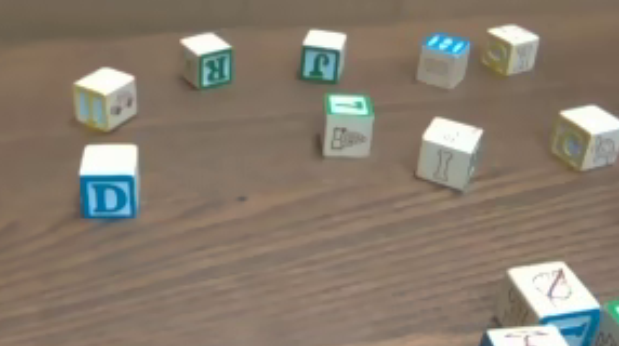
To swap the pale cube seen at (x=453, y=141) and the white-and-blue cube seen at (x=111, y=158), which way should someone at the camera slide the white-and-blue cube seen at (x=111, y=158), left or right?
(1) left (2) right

2

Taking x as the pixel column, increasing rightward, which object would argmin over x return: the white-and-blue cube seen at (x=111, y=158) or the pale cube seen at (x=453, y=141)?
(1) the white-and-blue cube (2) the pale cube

1

